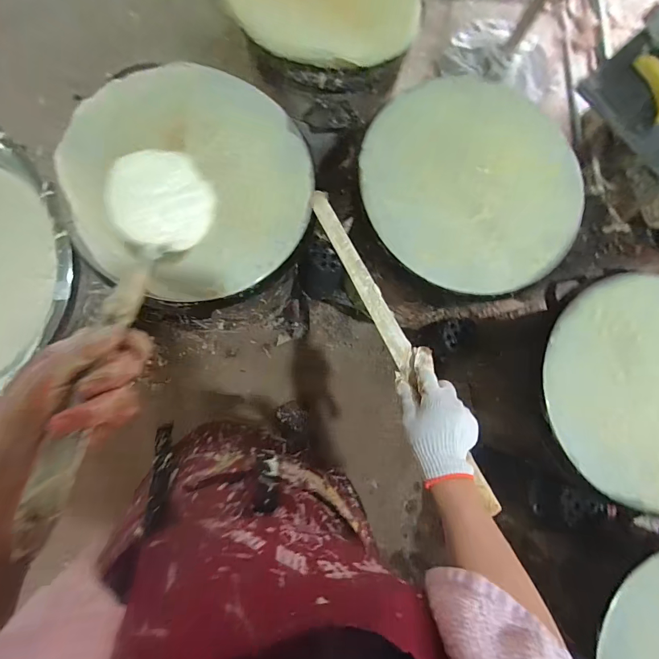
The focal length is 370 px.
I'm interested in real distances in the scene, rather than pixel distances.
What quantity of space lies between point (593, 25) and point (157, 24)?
205.7 centimetres

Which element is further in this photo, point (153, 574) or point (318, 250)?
point (318, 250)

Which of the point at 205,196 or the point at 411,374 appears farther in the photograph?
the point at 411,374

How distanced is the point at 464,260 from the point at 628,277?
29.3cm

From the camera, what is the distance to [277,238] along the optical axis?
0.607 meters

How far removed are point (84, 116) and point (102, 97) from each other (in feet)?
0.155

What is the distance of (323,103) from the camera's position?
0.829 meters

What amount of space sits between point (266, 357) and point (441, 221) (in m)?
0.891

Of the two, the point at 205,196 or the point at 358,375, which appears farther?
the point at 358,375

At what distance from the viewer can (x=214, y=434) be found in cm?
70.9

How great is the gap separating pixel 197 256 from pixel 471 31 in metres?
1.852

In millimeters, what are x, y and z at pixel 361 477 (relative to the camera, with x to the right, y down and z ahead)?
(118, 541, 1370)

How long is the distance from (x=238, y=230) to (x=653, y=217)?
823 millimetres

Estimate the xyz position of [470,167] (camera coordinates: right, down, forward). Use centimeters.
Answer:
(24.5, -28.2, 65.0)

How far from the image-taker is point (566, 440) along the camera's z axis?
61.2cm

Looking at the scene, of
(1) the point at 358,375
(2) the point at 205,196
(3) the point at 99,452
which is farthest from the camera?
(1) the point at 358,375

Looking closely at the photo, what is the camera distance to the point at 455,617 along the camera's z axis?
23.7 cm

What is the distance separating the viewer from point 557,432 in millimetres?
617

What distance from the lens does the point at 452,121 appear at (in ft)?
2.146

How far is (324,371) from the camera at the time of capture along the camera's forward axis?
55.53 inches

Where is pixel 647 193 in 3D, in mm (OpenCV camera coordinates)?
(646, -277, 759)

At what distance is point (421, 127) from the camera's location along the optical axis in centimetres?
64.2

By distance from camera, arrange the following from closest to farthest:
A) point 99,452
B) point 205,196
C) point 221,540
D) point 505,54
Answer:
point 221,540, point 205,196, point 99,452, point 505,54
